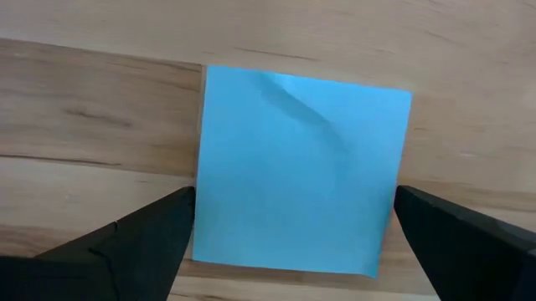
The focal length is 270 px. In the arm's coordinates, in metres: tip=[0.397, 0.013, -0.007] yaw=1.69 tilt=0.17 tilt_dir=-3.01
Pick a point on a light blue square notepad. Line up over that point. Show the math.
Light blue square notepad: at (302, 170)
Where the gripper would land: (299, 198)
Offset right in the picture ≈ 0.000 m
Offset up in the picture ≈ 0.012 m
Picture right, in the arm's axes = (cos(yaw), sin(yaw)) = (cos(1.69), sin(1.69)) = (-0.119, 0.993)
Picture up, in the arm's axes = (-sin(yaw), cos(yaw)) = (-0.993, -0.119)
Move = offset right * picture right + offset up * picture up = 0.000 * (-0.119, 0.993) + 0.012 * (-0.993, -0.119) = (-0.012, -0.001) m
Target = tip + move = (0.397, 0.013) + (-0.012, -0.001) = (0.385, 0.012) m
Distance to move = sqrt((-0.012)^2 + (-0.001)^2) = 0.012 m
Lined up before the move (within 0.02 m)? 0.012 < 0.02, so yes
